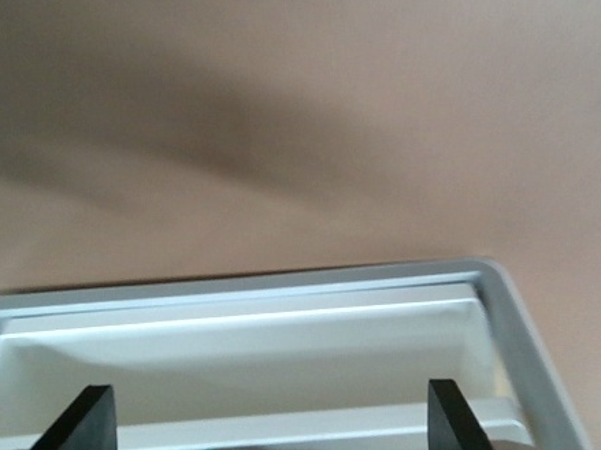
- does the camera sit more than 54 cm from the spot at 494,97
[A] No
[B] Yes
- [A] No
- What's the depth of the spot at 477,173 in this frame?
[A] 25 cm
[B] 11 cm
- [A] 25 cm
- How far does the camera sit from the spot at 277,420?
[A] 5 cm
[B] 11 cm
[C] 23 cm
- [C] 23 cm
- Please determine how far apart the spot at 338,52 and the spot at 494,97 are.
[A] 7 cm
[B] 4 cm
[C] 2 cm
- [A] 7 cm
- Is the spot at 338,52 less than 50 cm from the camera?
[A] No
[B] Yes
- [B] Yes
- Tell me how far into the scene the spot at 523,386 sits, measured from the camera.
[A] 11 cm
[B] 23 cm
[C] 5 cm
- [B] 23 cm
